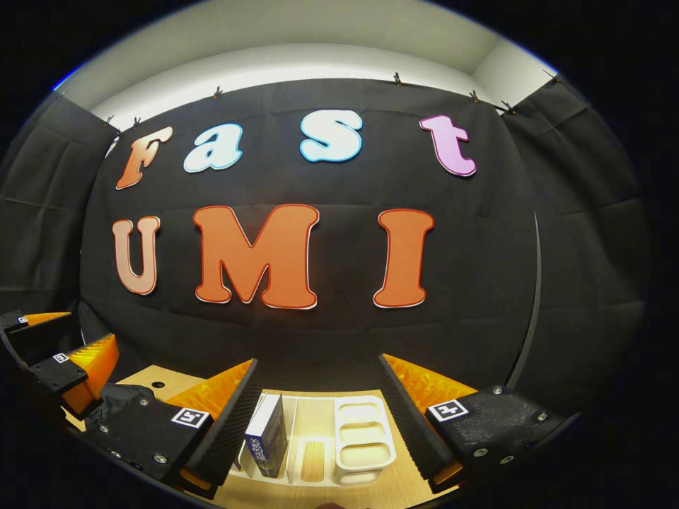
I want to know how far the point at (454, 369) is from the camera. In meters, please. 0.664 m.
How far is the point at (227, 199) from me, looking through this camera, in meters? 0.569 m.
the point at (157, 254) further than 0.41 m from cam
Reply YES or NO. YES.
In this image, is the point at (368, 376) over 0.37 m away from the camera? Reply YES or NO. YES.
